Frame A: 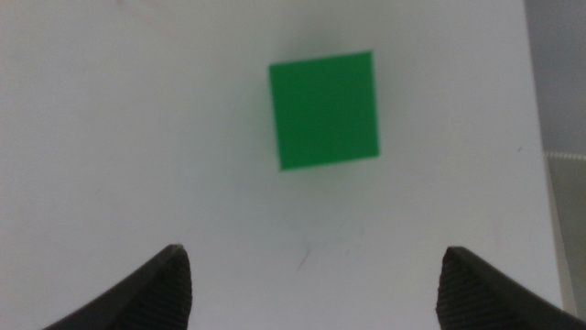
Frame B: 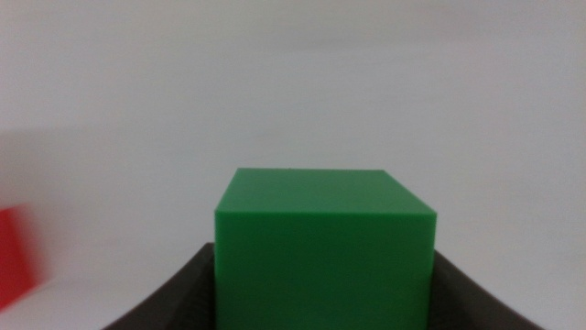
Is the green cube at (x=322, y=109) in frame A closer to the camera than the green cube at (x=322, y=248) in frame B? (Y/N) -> N
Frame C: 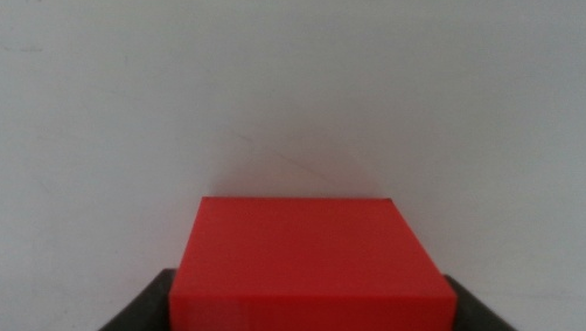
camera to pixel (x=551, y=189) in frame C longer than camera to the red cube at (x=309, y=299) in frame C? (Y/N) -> Y
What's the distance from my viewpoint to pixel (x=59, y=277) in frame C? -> 142 millimetres
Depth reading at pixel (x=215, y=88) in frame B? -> 253 millimetres
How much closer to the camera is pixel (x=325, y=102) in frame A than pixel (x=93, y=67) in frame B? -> 49 millimetres
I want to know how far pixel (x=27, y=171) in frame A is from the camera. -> 240 millimetres
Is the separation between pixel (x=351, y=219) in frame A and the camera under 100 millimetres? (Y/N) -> N
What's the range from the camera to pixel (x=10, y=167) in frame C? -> 133 millimetres
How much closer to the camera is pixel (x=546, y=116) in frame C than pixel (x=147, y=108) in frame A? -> 100 millimetres
